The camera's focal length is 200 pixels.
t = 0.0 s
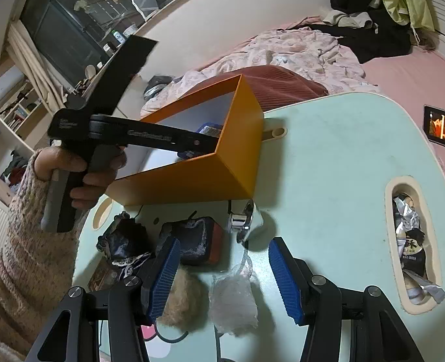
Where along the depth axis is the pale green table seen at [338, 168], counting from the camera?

approximately 15.7 centimeters

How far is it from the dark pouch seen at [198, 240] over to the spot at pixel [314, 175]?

approximately 11.5 centimeters

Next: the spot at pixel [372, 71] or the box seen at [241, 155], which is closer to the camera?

the box seen at [241, 155]

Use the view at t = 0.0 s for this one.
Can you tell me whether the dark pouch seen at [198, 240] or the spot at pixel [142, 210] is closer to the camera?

the dark pouch seen at [198, 240]

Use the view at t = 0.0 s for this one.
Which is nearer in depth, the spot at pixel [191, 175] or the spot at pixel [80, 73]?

the spot at pixel [191, 175]

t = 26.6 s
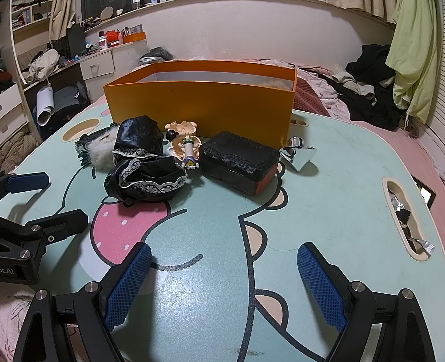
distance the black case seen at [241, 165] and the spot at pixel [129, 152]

approximately 8.4 centimeters

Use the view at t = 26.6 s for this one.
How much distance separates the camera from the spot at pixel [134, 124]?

approximately 15.1 centimeters

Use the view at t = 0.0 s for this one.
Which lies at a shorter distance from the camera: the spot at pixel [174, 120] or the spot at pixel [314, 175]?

the spot at pixel [314, 175]

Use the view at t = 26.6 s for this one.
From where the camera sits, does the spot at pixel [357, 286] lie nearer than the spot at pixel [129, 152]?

yes

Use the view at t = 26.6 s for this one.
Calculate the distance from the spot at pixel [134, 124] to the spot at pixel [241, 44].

approximately 133.3 centimeters

